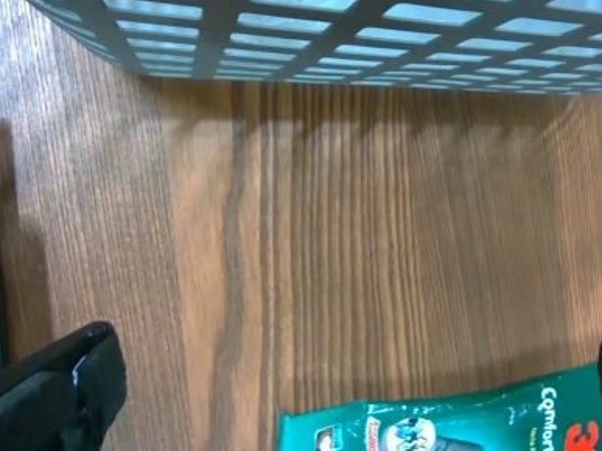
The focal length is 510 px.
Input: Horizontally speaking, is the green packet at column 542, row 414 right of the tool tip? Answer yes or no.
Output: yes
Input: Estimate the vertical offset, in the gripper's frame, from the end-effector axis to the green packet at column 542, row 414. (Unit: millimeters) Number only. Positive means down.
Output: 229
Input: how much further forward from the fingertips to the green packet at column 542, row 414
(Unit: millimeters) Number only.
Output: 166
